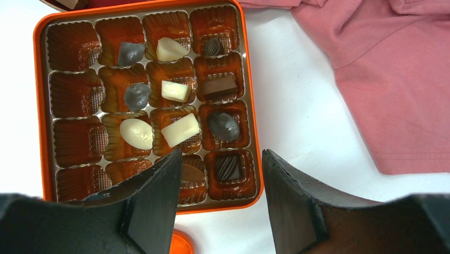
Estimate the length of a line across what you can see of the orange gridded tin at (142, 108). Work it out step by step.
True size ~ 18.2 cm
Endpoints: (39, 117), (252, 100)
Apparent size = sqrt((252 - 39)**2 + (117 - 100)**2) = 214 px
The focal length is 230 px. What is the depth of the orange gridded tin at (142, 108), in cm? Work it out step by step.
Depth = focal length * true size / apparent size = 230 * 18.2 / 214 = 19.6 cm
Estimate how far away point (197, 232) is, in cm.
24.3
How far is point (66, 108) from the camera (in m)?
0.21
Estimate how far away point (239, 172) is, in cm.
21.2
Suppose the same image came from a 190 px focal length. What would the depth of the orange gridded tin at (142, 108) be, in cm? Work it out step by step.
Depth = focal length * true size / apparent size = 190 * 18.2 / 214 = 16.2 cm
